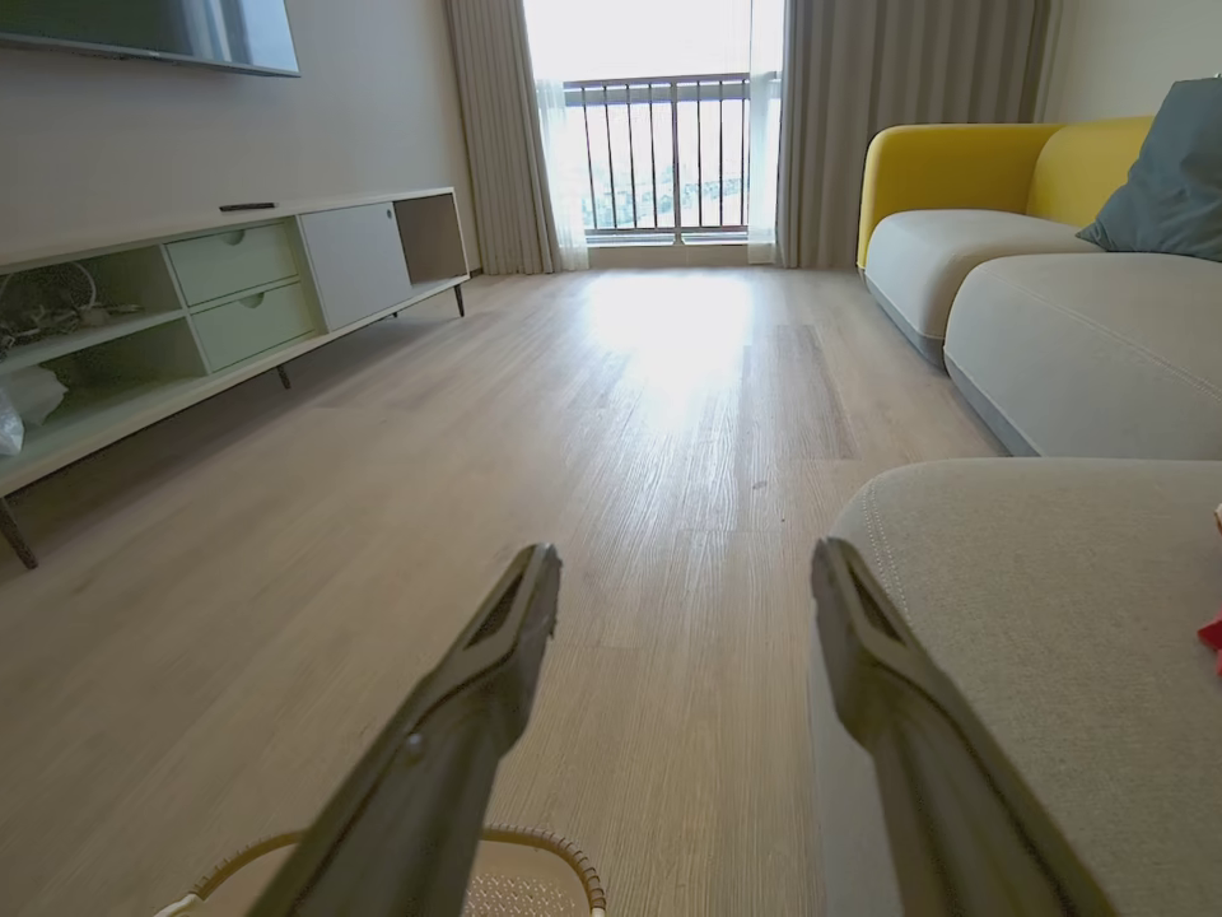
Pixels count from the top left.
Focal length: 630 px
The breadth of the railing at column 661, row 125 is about 3.0 feet.
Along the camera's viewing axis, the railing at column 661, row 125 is 11.5 feet out.
